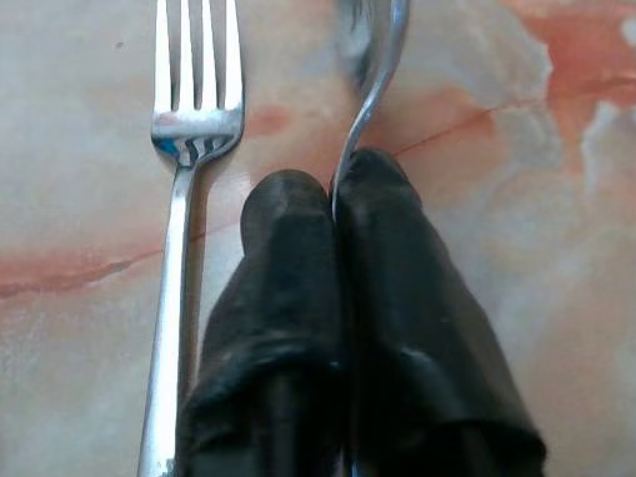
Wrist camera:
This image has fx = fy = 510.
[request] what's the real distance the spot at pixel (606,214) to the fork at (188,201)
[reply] They're about 95 millimeters apart.
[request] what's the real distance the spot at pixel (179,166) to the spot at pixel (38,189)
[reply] They're about 34 millimeters apart.
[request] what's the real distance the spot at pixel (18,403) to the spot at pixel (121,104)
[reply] They're about 76 millimeters apart.
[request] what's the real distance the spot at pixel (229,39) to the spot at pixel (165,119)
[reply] They're about 32 millimeters apart.
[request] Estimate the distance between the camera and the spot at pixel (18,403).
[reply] Depth: 93 millimeters.
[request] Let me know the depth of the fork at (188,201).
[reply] That's 113 millimeters.
